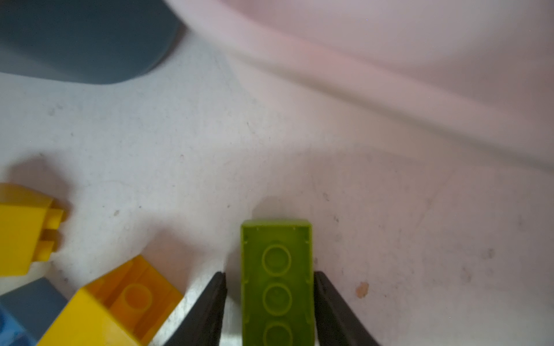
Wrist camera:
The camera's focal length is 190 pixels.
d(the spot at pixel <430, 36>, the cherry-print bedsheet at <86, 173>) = not in frame
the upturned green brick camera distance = 87 mm
